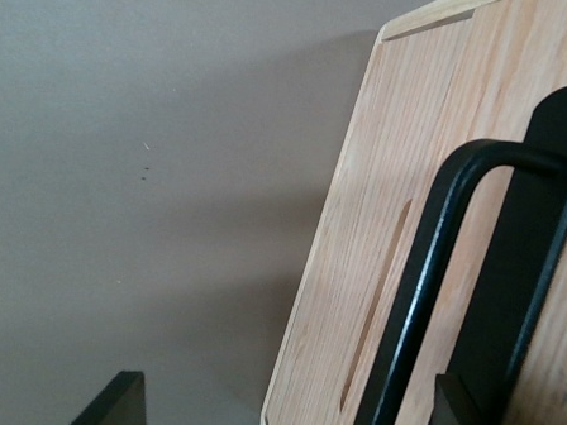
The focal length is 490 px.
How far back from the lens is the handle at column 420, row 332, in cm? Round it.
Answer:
~13 centimetres.
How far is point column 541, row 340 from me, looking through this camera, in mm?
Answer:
~130 millimetres.
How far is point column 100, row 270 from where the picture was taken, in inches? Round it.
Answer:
~15 inches.
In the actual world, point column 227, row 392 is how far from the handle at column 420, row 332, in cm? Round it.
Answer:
~32 centimetres.
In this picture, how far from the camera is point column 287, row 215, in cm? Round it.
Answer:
~39 centimetres.
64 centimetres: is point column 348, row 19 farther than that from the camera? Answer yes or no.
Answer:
No.
